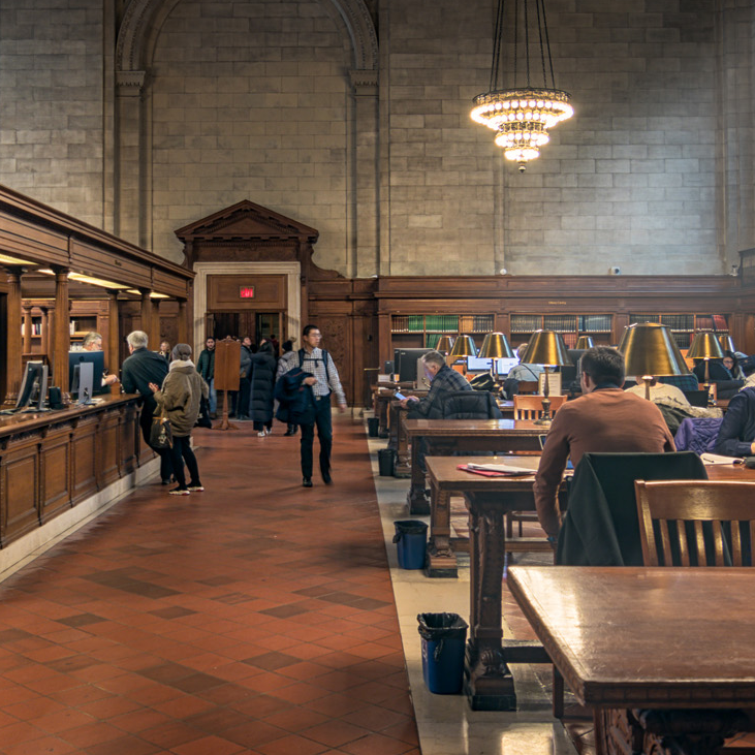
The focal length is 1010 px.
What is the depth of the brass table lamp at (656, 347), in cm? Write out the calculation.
Edges: (623, 363), (687, 363)
True size ≈ 31.4 cm
Apparent size = 687 − 623 = 64 px
Depth = focal length × true size ÷ apparent size = 1010 × 31.4 ÷ 64 = 495.5 cm
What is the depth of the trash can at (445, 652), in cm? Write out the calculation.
Edges: (443, 611), (443, 694)
True size ≈ 32.3 cm
Apparent size = 694 − 611 = 83 px
Depth = focal length × true size ÷ apparent size = 1010 × 32.3 ÷ 83 = 393.0 cm
